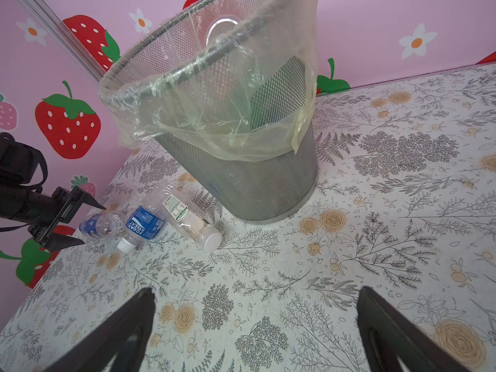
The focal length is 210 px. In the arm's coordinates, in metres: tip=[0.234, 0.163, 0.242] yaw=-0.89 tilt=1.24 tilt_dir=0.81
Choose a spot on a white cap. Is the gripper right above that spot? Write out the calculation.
White cap: at (210, 236)
Spot straight below the gripper: (323, 353)
Gap right in the picture ≈ -0.153 m
Gap up in the picture ≈ 0.156 m
Picture right, in the arm's axes = (cos(yaw), sin(yaw)) = (cos(-0.89), sin(-0.89)) = (0.629, -0.777)
Picture up, in the arm's axes = (-sin(yaw), cos(yaw)) = (0.777, 0.629)
Move = gap right × picture right + gap up × picture up = -0.153 × (0.629, -0.777) + 0.156 × (0.777, 0.629) = (0.025, 0.217) m
Target = tip + move = (0.234, 0.163) + (0.025, 0.217) = (0.259, 0.380) m
Distance to move = √(0.025² + 0.217²) = 0.218 m
Lined up (within 0.02 m)? 0.218 ≥ 0.02, so no
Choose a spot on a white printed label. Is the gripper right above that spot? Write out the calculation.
White printed label: at (175, 207)
Spot straight below the gripper: (323, 353)
Gap right in the picture ≈ -0.233 m
Gap up in the picture ≈ 0.224 m
Picture right, in the arm's axes = (cos(yaw), sin(yaw)) = (cos(-0.89), sin(-0.89)) = (0.629, -0.777)
Picture up, in the arm's axes = (-sin(yaw), cos(yaw)) = (0.777, 0.629)
Move = gap right × picture right + gap up × picture up = -0.233 × (0.629, -0.777) + 0.224 × (0.777, 0.629) = (0.027, 0.322) m
Target = tip + move = (0.234, 0.163) + (0.027, 0.322) = (0.261, 0.485) m
Distance to move = √(0.027² + 0.322²) = 0.323 m
Lined up (within 0.02 m)? 0.323 ≥ 0.02, so no
